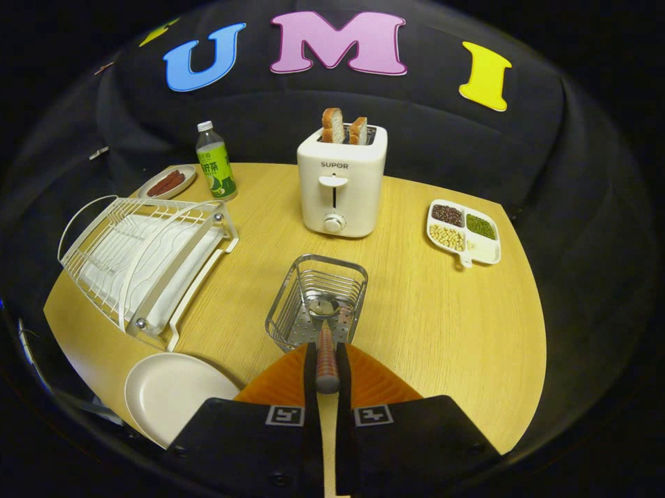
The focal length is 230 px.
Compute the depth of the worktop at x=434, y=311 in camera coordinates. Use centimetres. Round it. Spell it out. Twenty-eight centimetres.
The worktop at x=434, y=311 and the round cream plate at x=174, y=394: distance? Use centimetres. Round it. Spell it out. Thirty-seven centimetres.
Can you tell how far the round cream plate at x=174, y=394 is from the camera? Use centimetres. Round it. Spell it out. Seventeen centimetres.
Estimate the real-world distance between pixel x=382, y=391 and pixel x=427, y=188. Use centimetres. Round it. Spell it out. Fifty-three centimetres.
